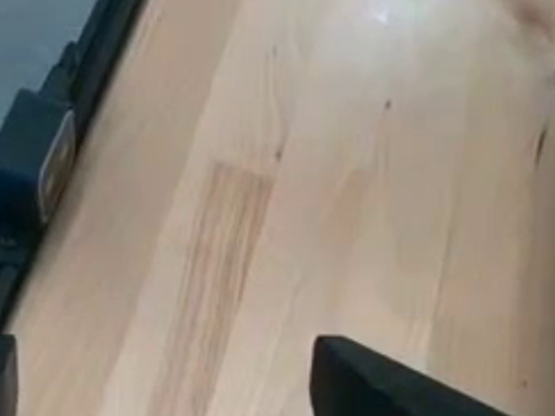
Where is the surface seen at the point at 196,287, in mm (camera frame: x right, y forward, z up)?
(-39, 355, -38)

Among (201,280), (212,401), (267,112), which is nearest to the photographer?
(212,401)

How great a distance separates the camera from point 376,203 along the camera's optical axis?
1.338ft

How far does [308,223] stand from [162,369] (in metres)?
0.109

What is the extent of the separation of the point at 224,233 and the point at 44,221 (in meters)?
0.092

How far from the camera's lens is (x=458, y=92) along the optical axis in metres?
0.459

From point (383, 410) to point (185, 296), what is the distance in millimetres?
266

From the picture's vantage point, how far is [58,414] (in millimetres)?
307

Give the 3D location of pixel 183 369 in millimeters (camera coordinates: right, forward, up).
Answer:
(-43, 335, -73)

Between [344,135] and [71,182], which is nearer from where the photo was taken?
[71,182]

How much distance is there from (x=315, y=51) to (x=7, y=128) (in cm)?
20.2

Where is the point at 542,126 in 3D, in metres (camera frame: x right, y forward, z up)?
(0.143, 0.465, 0.045)

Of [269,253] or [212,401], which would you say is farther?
[269,253]

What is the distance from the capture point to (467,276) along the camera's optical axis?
40.4cm

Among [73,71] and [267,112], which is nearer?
[73,71]

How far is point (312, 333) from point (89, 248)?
0.113m

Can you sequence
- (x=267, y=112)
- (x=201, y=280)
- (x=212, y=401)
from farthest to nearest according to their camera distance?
(x=267, y=112) > (x=201, y=280) > (x=212, y=401)

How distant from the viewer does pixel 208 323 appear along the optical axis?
34.8 cm

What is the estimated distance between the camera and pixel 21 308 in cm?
32.4

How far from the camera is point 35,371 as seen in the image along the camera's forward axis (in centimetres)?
31.2

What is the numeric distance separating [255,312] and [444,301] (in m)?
0.097

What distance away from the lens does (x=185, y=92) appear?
0.405m

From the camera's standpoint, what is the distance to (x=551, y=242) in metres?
0.429
